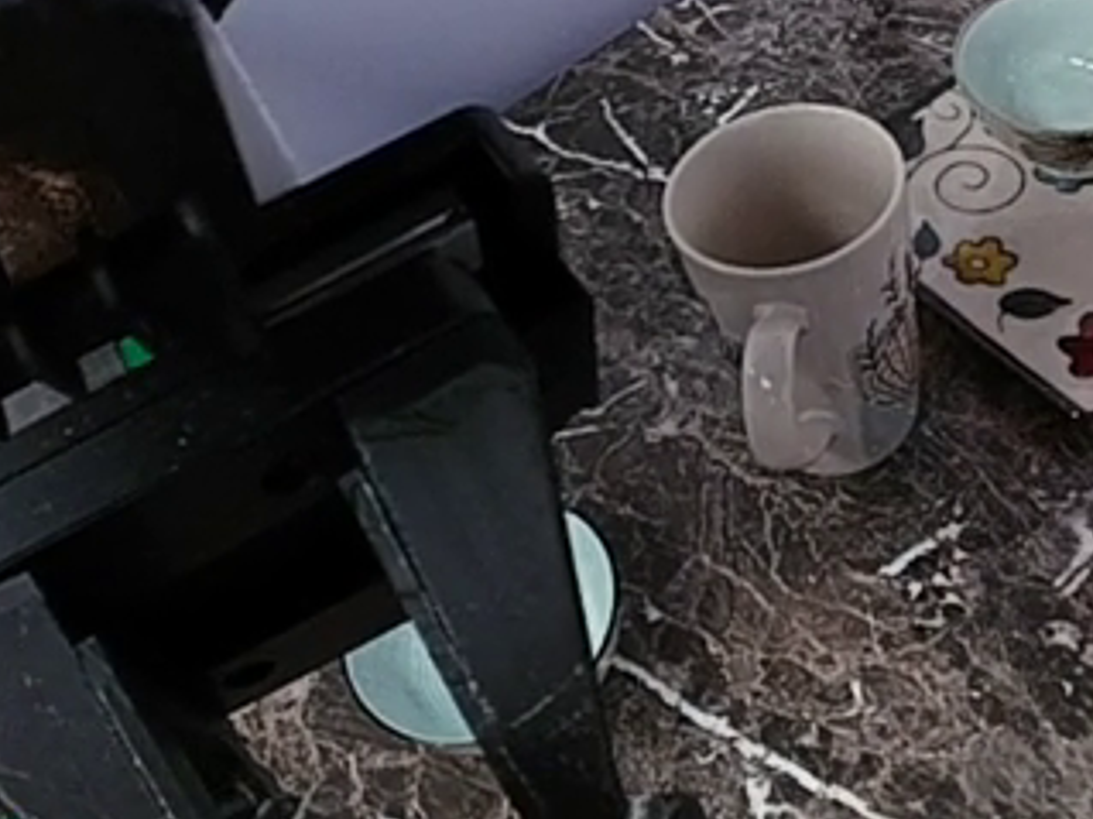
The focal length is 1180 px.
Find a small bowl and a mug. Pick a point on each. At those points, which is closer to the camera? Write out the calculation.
Small bowl: at (1074, 70), depth ≈ 53.5 cm
Mug: at (786, 207), depth ≈ 45.8 cm
Comparison: 45.8 < 53.5
Closer: mug
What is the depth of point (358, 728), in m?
0.477
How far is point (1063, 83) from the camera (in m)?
0.535
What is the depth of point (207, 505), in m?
0.116
